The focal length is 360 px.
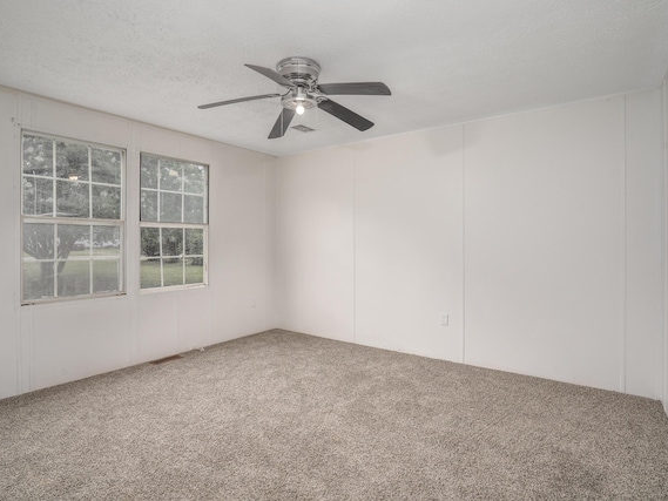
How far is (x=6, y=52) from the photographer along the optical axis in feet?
7.92

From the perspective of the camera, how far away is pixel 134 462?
6.94ft

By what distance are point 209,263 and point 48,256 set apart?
1.65 metres

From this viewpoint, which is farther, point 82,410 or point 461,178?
point 461,178

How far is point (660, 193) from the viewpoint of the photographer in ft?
9.49

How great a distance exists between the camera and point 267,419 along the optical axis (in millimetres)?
2652

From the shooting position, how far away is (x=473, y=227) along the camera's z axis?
3794 mm

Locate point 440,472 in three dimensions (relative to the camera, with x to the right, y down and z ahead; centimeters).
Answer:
(59, 124, 203)

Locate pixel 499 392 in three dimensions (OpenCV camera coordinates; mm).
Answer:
(1410, 1212, 3112)

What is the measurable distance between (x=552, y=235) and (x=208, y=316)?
3900mm

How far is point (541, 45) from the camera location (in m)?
2.33

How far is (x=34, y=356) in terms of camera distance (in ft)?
10.2

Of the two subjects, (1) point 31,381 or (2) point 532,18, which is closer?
(2) point 532,18

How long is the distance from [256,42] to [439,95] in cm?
164

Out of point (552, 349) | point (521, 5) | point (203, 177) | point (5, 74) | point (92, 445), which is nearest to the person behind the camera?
point (521, 5)

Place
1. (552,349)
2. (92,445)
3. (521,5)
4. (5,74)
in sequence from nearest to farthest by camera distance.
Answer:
(521,5), (92,445), (5,74), (552,349)

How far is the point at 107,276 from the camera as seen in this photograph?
3666 mm

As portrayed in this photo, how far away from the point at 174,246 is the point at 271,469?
9.75 ft

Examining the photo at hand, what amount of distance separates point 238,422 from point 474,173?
125 inches

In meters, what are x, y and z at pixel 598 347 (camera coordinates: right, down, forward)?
(2.29, 0.85, 3.17)

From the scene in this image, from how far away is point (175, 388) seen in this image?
3209 mm

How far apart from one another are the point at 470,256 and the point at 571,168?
3.91ft

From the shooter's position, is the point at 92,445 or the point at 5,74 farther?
the point at 5,74
